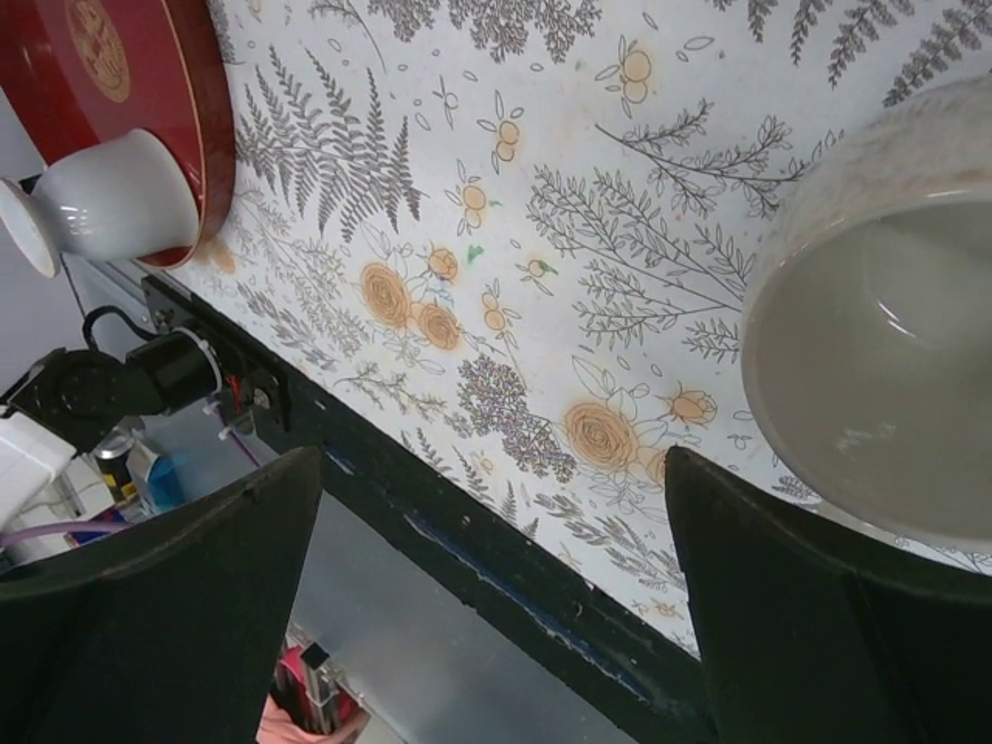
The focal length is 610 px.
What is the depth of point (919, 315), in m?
0.189
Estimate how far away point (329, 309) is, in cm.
39.5
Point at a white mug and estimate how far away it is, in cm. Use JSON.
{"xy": [115, 200], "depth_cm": 39.6}
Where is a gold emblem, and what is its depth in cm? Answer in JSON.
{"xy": [90, 27], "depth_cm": 40.3}
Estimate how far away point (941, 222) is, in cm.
17.4
